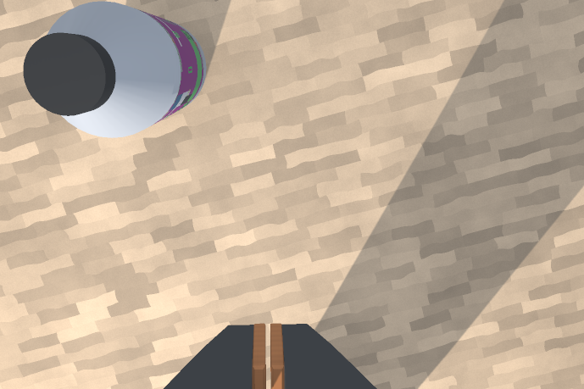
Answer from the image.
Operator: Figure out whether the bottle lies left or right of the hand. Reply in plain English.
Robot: Left, I think.
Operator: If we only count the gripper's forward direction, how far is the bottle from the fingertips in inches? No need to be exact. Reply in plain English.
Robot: Approximately 4 in.
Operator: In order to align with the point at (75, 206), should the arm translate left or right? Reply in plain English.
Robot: Hmm, left.
